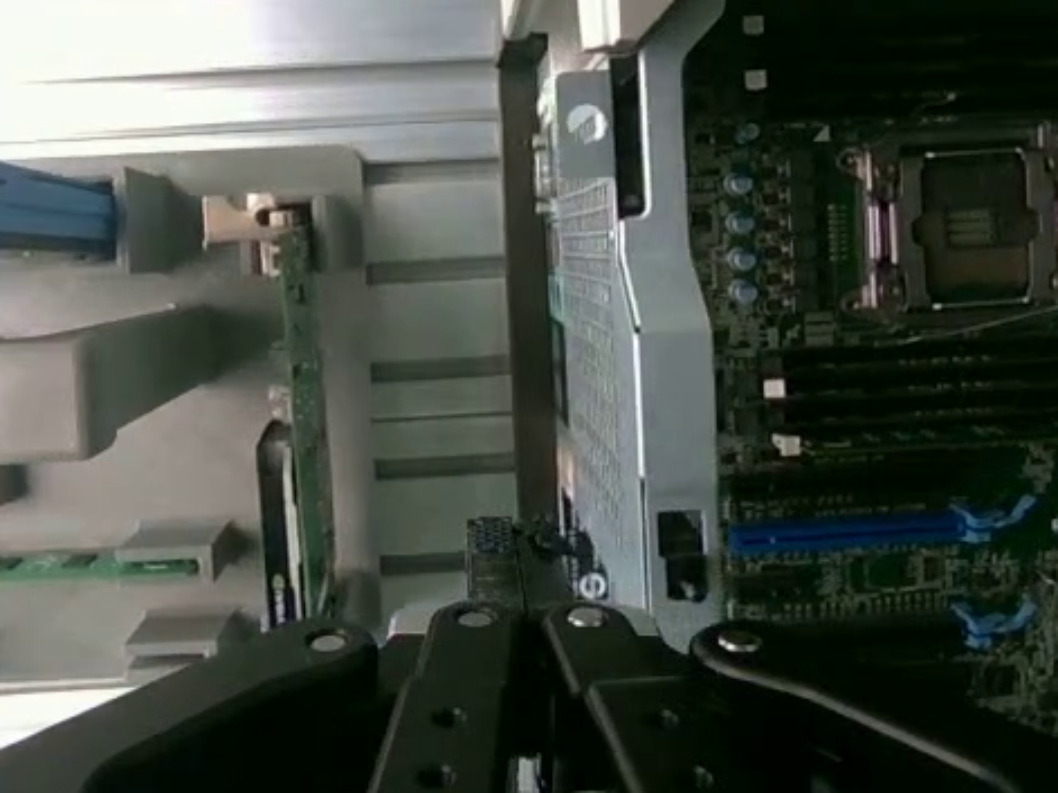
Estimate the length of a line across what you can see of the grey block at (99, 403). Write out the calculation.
True span: about 3.0 cm
Edges: (86, 329), (108, 446)
Span in the image = sqrt((108 - 86)^2 + (446 - 329)^2) = 119 px
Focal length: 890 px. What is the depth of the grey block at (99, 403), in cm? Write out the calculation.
Distance from the camera = focal length * true span / span in the image = 890 * 3.0 / 119 = 22.4 cm
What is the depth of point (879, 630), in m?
0.35
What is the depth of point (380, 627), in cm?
35.3
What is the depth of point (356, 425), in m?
0.35
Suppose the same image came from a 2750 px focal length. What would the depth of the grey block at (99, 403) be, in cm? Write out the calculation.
Distance from the camera = focal length * true span / span in the image = 2750 * 3.0 / 119 = 69.3 cm
